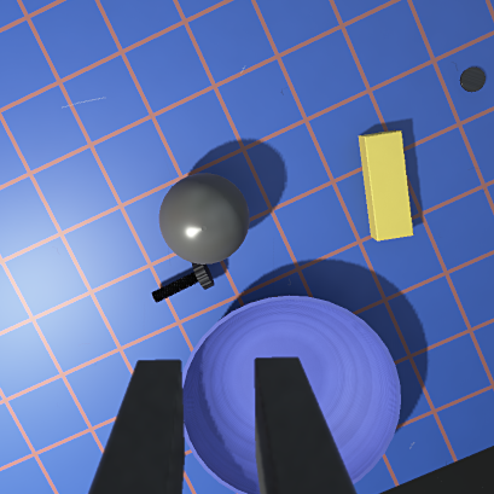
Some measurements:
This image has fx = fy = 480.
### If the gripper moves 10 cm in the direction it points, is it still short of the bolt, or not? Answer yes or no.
Yes.

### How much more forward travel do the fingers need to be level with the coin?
28.7 cm.

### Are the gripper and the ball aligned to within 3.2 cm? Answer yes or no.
Yes.

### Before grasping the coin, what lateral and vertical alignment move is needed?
20.1 cm to the right, then 8.3 cm up.

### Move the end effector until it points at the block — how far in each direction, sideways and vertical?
13.2 cm to the right, then 0.2 cm up.

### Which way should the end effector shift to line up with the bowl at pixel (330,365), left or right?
Right.

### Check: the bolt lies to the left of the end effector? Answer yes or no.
Yes.

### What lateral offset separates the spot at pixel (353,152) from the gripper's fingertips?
11.1 cm to the right.

